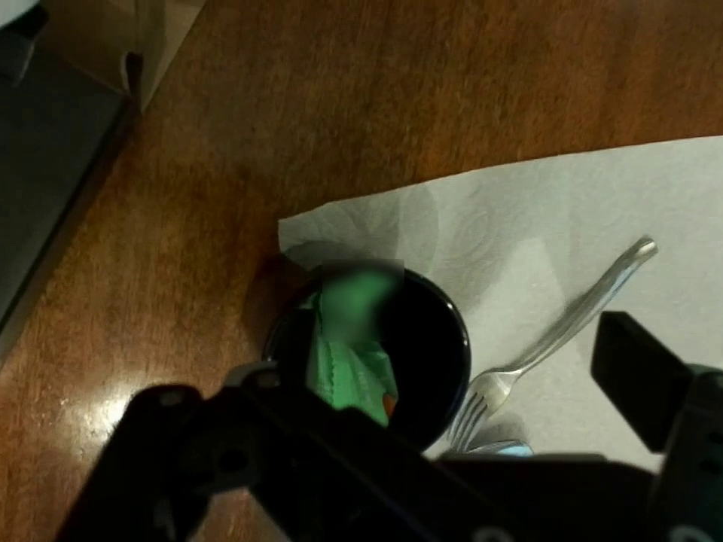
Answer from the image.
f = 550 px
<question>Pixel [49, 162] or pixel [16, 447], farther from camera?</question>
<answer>The more distant is pixel [16, 447].</answer>
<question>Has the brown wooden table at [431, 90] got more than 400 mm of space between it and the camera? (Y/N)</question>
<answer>N.</answer>
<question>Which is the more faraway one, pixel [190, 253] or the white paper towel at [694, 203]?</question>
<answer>I think the white paper towel at [694, 203].</answer>
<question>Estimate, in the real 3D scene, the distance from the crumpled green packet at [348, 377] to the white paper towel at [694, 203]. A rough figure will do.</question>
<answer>Close to 274 mm.</answer>
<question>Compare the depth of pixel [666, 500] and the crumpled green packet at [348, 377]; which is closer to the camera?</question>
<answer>Pixel [666, 500].</answer>
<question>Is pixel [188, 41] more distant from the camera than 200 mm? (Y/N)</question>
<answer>Y.</answer>
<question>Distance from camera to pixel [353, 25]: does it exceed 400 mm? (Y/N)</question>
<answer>N.</answer>
